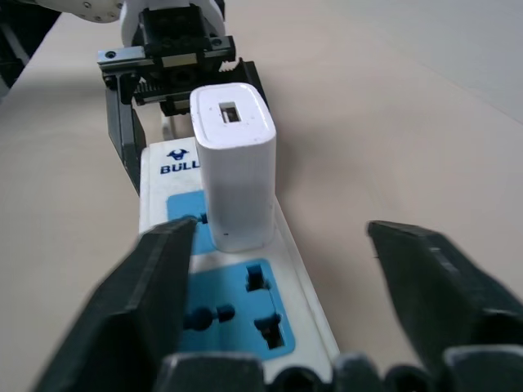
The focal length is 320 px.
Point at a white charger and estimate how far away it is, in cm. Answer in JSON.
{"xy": [235, 172], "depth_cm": 9.9}
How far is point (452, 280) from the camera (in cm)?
6.6
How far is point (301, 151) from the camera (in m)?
0.21
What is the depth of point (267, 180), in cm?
10.3
